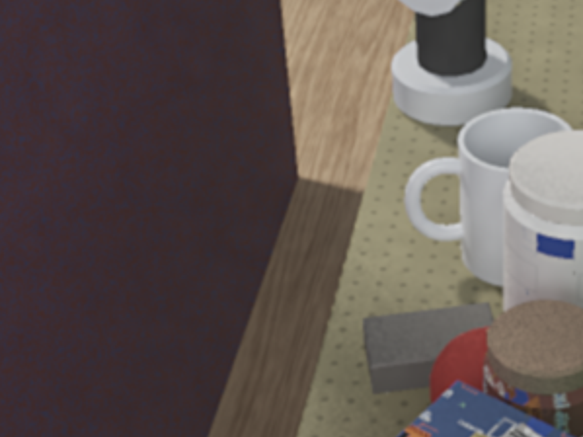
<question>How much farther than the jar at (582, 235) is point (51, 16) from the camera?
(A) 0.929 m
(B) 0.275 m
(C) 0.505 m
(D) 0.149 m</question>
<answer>(C)</answer>
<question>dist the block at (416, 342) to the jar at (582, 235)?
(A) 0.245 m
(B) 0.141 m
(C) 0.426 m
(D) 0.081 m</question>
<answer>(B)</answer>
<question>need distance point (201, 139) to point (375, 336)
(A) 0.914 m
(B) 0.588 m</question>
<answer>(A)</answer>
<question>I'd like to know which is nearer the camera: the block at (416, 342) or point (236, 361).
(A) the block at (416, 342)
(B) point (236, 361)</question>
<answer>(A)</answer>
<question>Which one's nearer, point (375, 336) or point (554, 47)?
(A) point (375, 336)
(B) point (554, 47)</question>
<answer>(A)</answer>
